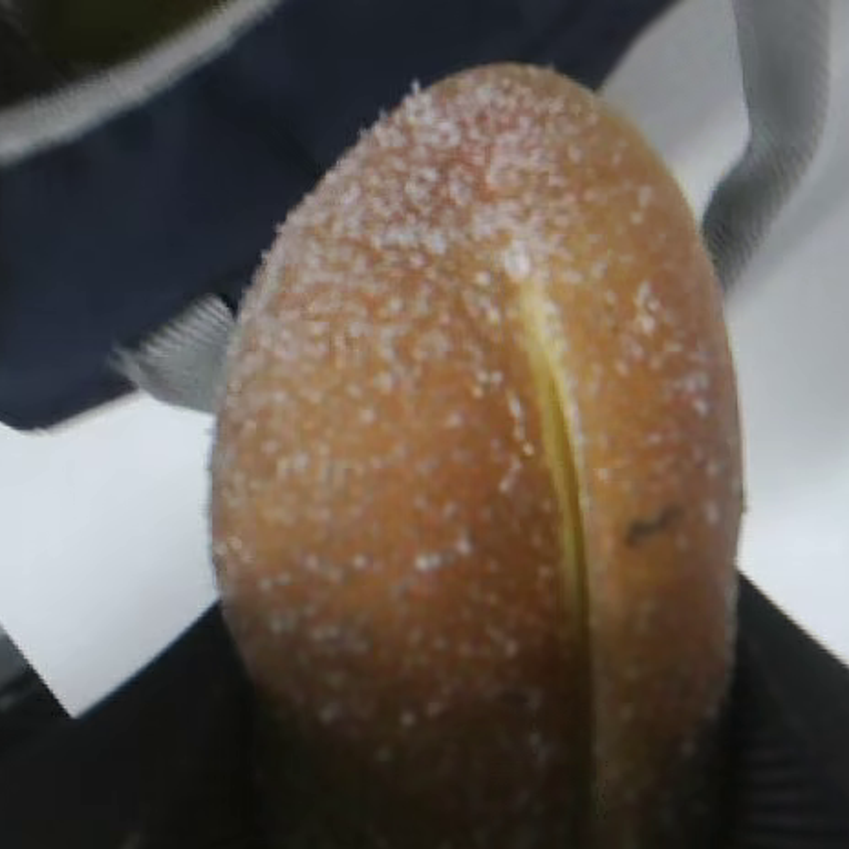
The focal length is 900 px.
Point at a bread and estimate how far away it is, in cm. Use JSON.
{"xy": [480, 467], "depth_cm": 7.4}
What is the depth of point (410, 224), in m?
0.080
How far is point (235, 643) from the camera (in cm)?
8.8
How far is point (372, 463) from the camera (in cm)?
7.6
